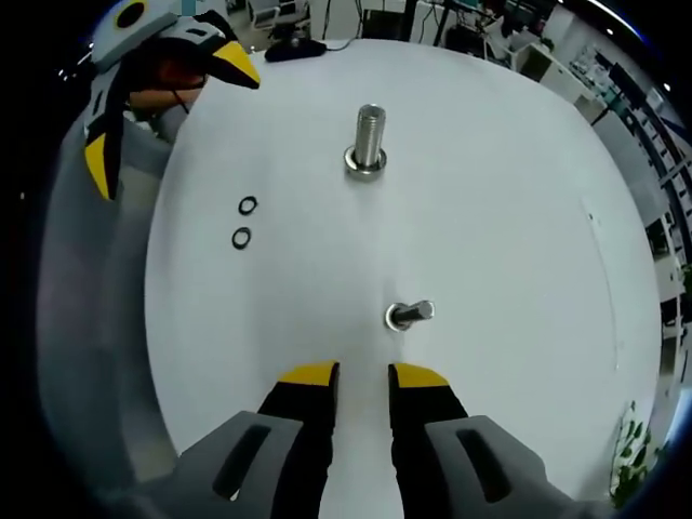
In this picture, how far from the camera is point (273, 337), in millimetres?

approximately 148 millimetres

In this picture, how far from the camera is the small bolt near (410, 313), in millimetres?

approximately 115 millimetres

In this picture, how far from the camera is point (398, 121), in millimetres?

approximately 214 millimetres

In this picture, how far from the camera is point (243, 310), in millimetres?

approximately 152 millimetres

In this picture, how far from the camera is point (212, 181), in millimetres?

approximately 183 millimetres

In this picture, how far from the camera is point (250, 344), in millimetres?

approximately 145 millimetres

